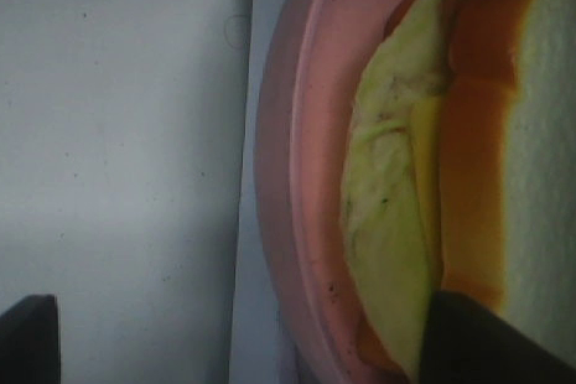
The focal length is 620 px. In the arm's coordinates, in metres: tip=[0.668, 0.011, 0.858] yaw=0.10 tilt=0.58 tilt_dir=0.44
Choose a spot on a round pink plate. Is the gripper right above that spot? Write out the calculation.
Round pink plate: pixel (311, 154)
Where the gripper would land: (60, 214)
Gap right in the image ≈ 0.066 m
Gap up in the image ≈ 0.024 m
Image right, in the arm's axes = (cos(yaw), sin(yaw)) = (cos(0.10), sin(0.10)) = (0.995, 0.100)
Image up, in the arm's axes = (-sin(yaw), cos(yaw)) = (-0.100, 0.995)
Move = gap right · image right + gap up · image up = 0.066 · (0.995, 0.100) + 0.024 · (-0.100, 0.995) = (0.063, 0.030) m
Goal = tip + move = (0.668, 0.011) + (0.063, 0.030) = (0.731, 0.041) m
Length of the move = √(0.063² + 0.030²) = 0.070 m
Lined up (within 0.02 m)? 0.070 ≥ 0.02, so no
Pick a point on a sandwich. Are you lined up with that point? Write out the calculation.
Sandwich: pixel (466, 164)
Where the gripper would land: (60, 214)
Gap right in the image ≈ 0.106 m
Gap up in the image ≈ 0.021 m
Image right, in the arm's axes = (cos(yaw), sin(yaw)) = (cos(0.10), sin(0.10)) = (0.995, 0.100)
Image up, in the arm's axes = (-sin(yaw), cos(yaw)) = (-0.100, 0.995)
Move = gap right · image right + gap up · image up = 0.106 · (0.995, 0.100) + 0.021 · (-0.100, 0.995) = (0.103, 0.031) m
Goal = tip + move = (0.668, 0.011) + (0.103, 0.031) = (0.771, 0.042) m
Length of the move = √(0.103² + 0.031²) = 0.108 m
Lined up (within 0.02 m)? 0.108 ≥ 0.02, so no
